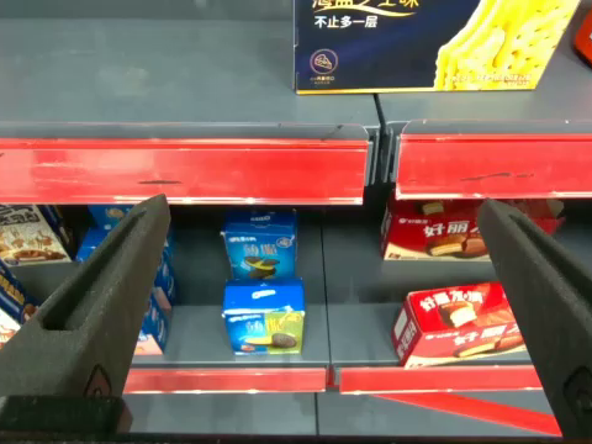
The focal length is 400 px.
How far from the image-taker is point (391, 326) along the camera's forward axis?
586mm

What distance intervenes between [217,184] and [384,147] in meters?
0.104

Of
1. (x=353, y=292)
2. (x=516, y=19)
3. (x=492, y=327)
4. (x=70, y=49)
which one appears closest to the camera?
(x=516, y=19)

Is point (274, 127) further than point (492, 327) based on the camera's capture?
No

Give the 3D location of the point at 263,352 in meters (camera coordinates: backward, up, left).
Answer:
(-0.546, -0.174, 0.044)

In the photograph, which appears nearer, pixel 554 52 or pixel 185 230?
pixel 554 52

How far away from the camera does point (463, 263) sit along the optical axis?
2.114 ft

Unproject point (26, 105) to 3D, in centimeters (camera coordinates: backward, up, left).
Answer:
(-24.9, 7.1, 16.5)

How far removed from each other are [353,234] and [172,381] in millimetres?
349

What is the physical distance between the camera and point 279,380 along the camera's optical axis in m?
0.564

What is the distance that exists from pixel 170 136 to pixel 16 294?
40.2 centimetres

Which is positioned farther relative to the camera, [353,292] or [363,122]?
[353,292]

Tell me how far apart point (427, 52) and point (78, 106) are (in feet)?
0.704

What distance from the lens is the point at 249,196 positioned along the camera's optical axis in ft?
0.833

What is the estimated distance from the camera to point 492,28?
0.236 meters

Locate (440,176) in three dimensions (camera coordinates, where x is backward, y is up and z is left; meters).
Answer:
(-0.253, 0.028, -0.089)

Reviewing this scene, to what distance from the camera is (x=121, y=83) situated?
0.269 metres

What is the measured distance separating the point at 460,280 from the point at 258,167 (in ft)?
1.590

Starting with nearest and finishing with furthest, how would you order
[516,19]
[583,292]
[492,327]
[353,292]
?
[583,292]
[516,19]
[492,327]
[353,292]

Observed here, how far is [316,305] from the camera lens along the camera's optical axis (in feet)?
1.982

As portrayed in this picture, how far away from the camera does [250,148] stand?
0.790 feet

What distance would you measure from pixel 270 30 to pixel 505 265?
0.272m

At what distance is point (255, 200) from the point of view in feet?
0.835
